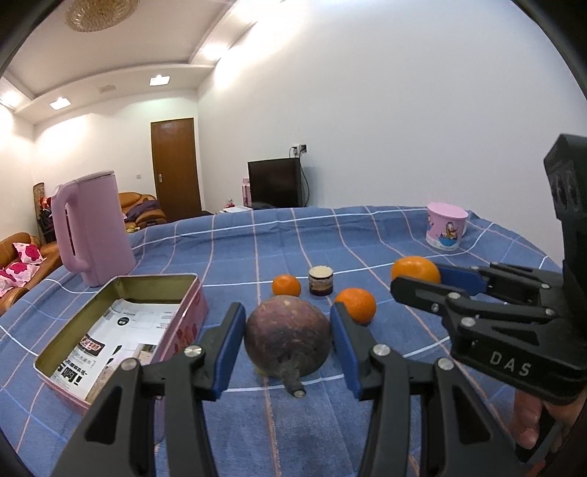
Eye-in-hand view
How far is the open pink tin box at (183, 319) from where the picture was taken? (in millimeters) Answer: 197
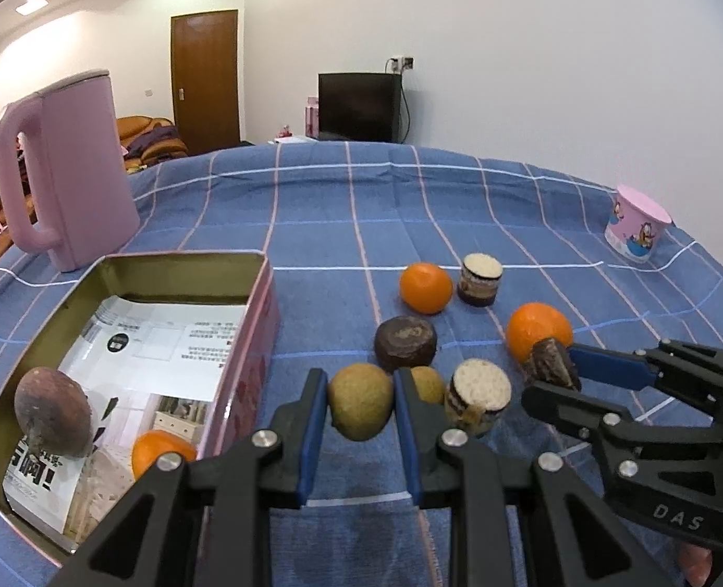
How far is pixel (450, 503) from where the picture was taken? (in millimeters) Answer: 66
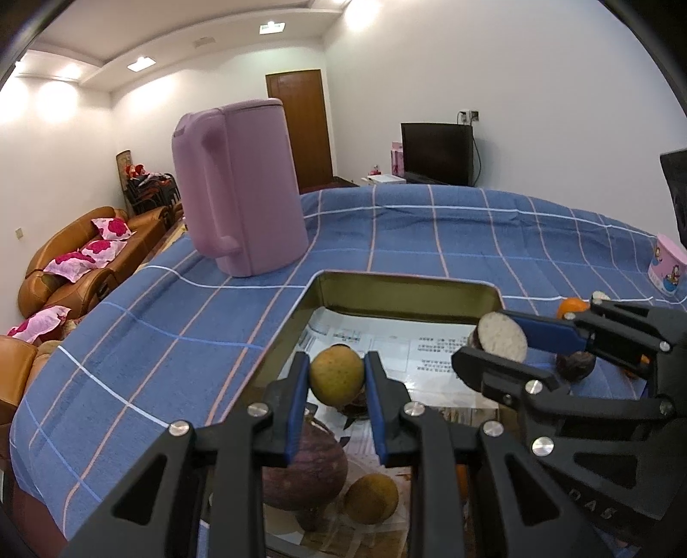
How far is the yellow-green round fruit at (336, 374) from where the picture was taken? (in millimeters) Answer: 106
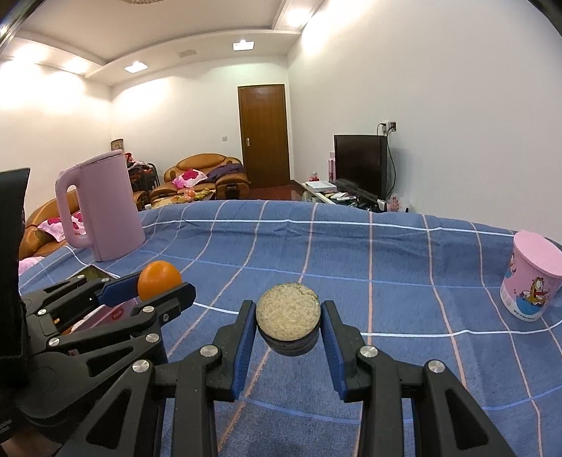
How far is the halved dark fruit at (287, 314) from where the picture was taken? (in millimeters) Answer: 108
